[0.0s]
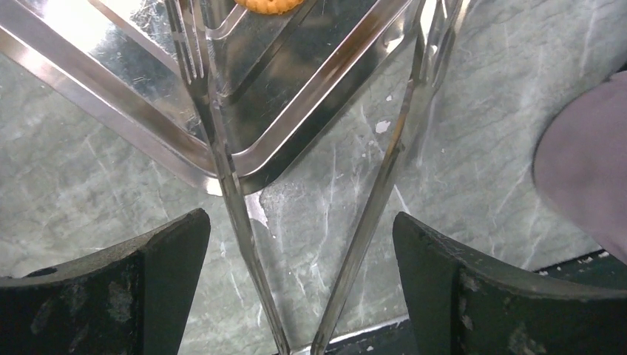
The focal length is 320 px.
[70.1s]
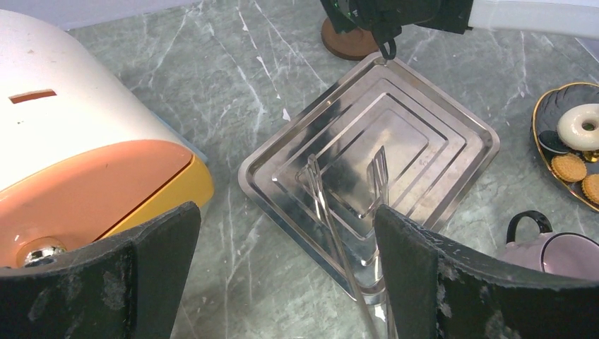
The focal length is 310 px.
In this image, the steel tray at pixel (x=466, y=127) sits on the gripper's right.
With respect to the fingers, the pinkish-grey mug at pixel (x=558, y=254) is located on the right.
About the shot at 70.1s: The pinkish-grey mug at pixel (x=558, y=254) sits 35.6 centimeters from the camera.
